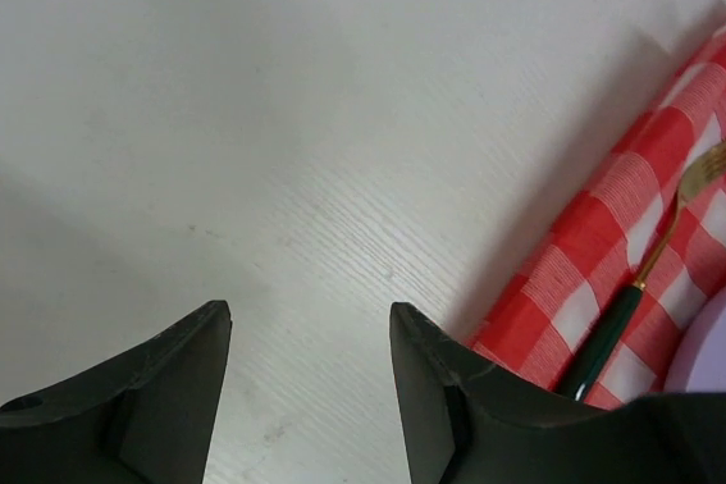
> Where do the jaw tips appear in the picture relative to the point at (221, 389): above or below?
above
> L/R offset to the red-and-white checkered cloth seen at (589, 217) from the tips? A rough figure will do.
right 12 centimetres
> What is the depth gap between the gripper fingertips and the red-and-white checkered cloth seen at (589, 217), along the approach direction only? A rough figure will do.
7 centimetres
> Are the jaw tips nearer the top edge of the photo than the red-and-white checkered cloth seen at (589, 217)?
no
